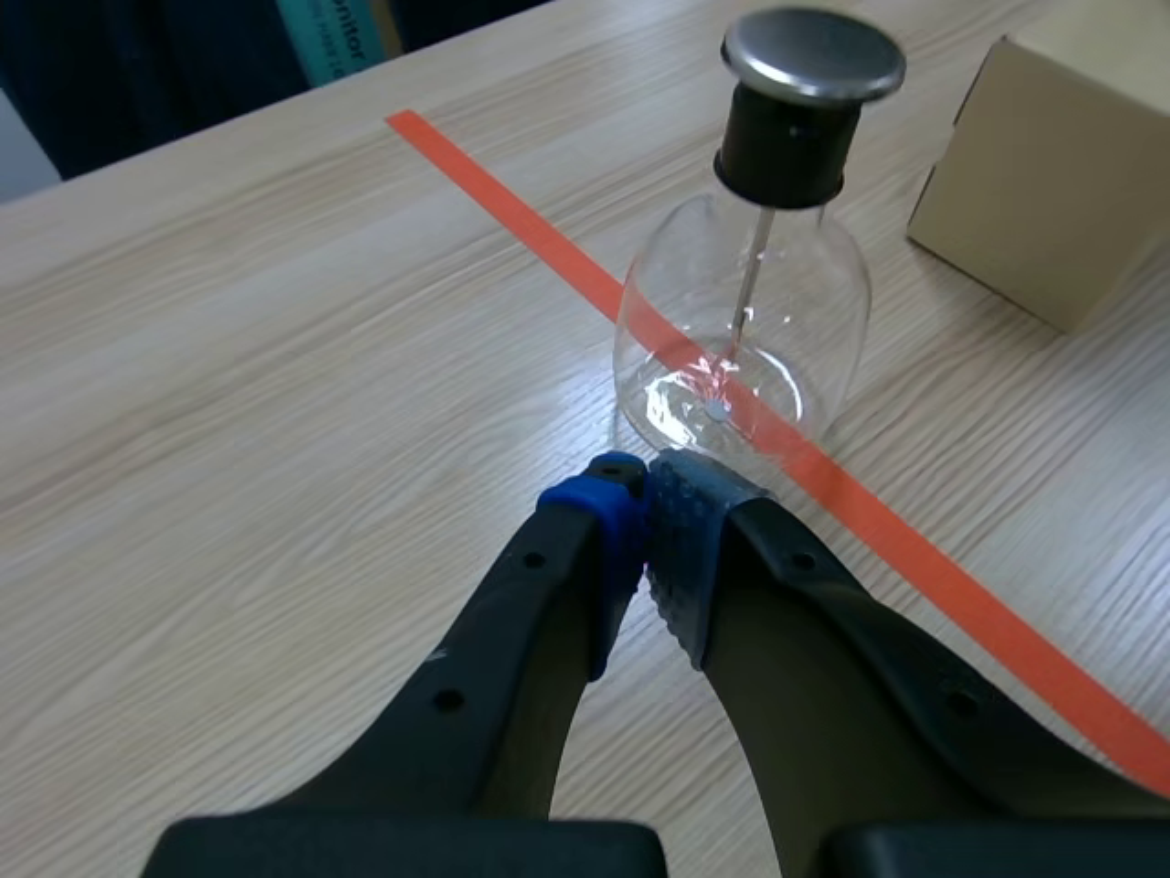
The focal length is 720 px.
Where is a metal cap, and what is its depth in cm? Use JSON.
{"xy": [797, 55], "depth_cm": 18.7}
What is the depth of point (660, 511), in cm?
11.3
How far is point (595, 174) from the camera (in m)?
0.411
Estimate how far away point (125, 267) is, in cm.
37.5
